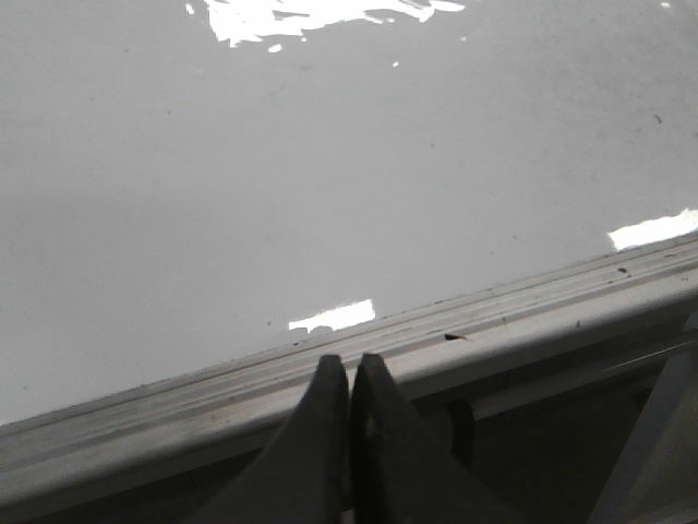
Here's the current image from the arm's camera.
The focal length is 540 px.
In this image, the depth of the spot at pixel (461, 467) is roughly 7 cm.
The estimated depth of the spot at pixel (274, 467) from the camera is 7 cm.
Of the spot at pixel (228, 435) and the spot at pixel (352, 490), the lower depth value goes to the spot at pixel (352, 490).
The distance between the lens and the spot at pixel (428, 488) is 7 cm.
